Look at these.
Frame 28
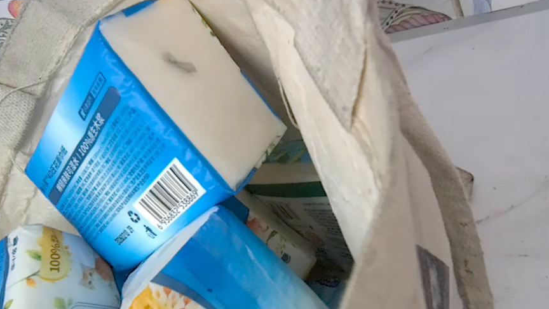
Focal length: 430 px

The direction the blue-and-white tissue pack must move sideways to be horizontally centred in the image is right.
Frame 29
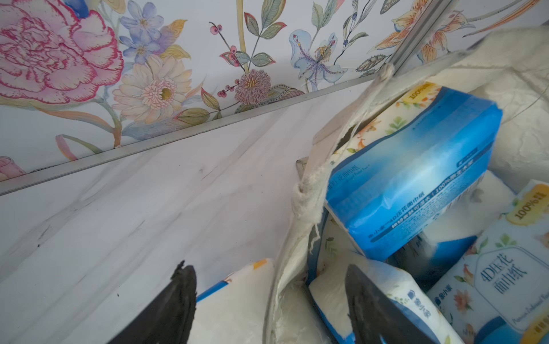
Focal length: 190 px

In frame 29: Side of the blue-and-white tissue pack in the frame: right.
